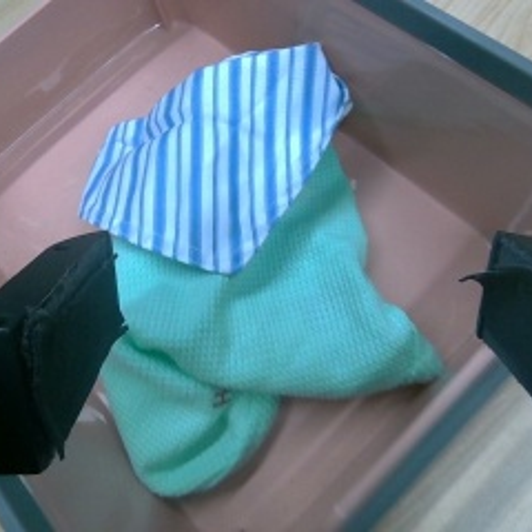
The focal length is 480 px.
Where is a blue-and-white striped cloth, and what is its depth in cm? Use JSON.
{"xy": [222, 167], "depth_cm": 19.3}
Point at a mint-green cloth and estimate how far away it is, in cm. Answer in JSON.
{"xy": [282, 322], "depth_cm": 18.2}
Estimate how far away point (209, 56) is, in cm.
27.5
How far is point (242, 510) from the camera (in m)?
0.20
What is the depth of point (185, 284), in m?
0.18
